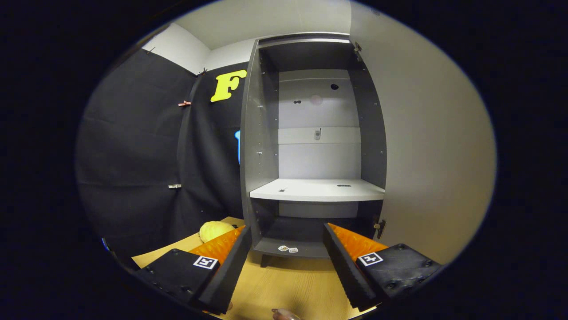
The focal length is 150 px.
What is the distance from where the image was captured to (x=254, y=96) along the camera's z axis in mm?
367

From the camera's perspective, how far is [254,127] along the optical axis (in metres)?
0.379

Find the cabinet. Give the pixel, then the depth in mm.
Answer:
(266,134), 462 mm

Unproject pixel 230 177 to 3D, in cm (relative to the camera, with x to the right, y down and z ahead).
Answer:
(-33.0, 9.2, 80.5)

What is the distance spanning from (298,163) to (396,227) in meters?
0.456

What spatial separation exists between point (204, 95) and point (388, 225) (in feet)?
4.139

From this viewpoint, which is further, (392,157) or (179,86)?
(179,86)

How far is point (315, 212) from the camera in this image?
587 mm

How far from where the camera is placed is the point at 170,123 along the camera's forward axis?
70.7cm

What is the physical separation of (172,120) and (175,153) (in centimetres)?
26.7

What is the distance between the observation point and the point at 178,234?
669 mm

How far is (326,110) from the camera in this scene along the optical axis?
56.1cm

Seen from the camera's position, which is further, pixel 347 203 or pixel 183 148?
pixel 183 148

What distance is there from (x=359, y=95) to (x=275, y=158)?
45.4cm

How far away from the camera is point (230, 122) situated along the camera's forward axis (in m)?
0.804

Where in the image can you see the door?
[425, 155]

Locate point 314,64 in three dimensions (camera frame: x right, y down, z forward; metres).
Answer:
(0.135, -0.524, 0.502)

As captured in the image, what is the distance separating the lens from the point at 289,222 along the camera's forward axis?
56.1 cm

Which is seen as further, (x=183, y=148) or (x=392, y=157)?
(x=183, y=148)
